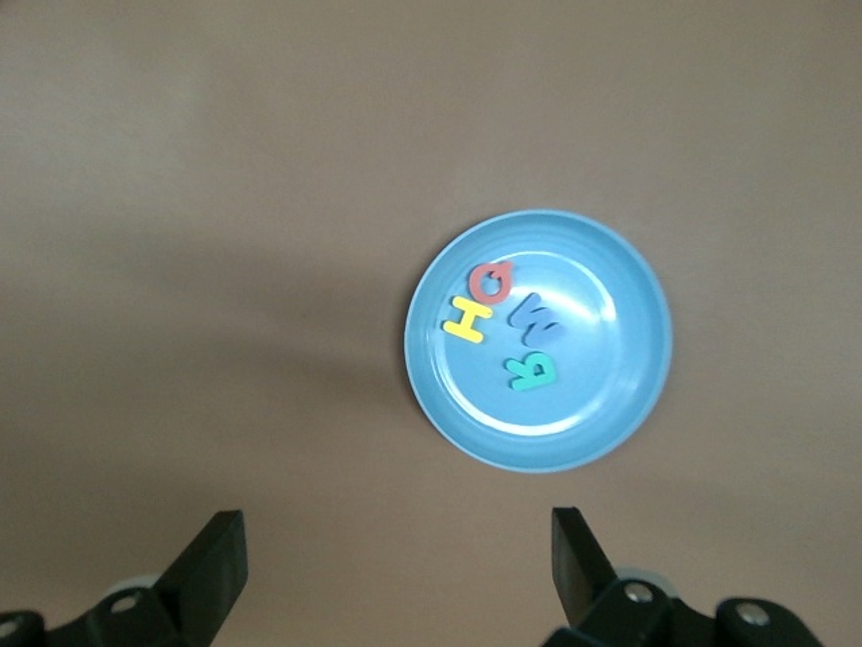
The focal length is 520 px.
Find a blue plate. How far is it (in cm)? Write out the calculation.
Location: (536, 336)
Edges: (406, 341), (671, 341)
Span in the image = 671 - 406 = 265 px
True span: about 19.6 cm
Distance from the camera = focal length * true span / span in the image = 520 * 19.6 / 265 = 38.5 cm
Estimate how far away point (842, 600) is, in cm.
42.7
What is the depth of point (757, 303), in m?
0.404
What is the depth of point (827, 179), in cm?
39.3
